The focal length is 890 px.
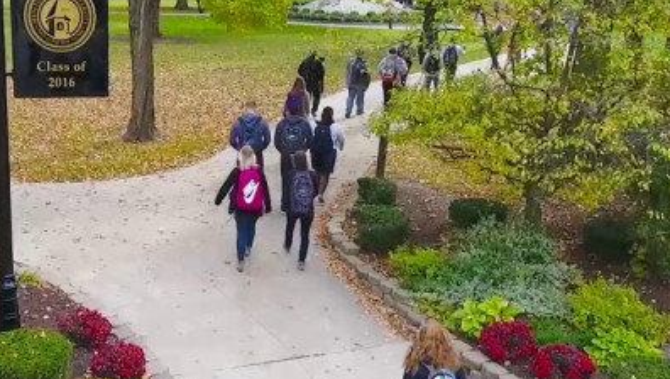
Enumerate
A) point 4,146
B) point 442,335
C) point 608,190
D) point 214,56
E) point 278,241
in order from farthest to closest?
point 214,56
point 278,241
point 608,190
point 4,146
point 442,335

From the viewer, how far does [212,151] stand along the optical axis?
14.9 m

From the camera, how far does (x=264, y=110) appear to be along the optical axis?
61.4 feet

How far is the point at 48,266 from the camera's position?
9507 millimetres

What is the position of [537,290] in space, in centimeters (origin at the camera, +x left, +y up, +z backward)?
(-192, -96, -871)

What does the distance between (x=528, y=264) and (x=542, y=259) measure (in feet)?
0.78

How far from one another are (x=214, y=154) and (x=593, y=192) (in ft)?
24.7

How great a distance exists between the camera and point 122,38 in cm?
3160

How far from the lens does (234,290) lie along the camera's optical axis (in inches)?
363

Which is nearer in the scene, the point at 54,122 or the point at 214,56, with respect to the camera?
the point at 54,122

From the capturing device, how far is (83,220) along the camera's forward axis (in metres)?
11.1

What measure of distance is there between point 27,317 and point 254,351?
81.8 inches

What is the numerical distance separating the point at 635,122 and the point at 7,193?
5.52m

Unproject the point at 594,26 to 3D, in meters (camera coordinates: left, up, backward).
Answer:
(-2.44, 1.55, -8.58)

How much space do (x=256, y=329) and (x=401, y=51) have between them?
3585 mm

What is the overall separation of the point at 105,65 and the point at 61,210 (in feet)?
14.8

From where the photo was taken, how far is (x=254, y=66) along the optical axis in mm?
25182

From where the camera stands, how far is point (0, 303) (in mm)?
7225

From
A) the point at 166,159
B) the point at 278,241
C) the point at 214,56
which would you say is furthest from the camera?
the point at 214,56

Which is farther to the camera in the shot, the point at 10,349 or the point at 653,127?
the point at 653,127

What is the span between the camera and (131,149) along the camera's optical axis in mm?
14677

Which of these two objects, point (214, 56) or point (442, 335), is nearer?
point (442, 335)

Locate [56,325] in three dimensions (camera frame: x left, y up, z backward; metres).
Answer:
(2.46, -1.20, -7.72)
